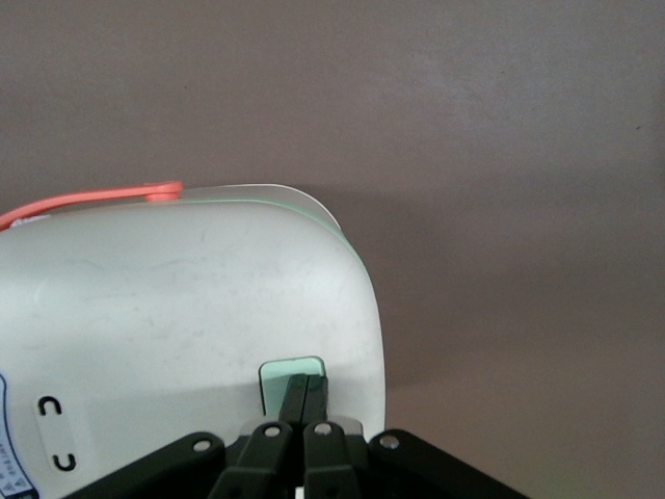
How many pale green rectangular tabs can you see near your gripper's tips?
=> I can see one.
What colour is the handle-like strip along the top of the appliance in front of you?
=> It is an orange-red or coral colour.
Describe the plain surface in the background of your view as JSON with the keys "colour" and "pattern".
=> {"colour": "greyish brown", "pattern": "plain"}
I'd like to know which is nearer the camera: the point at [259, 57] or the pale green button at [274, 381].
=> The pale green button at [274, 381] is closest.
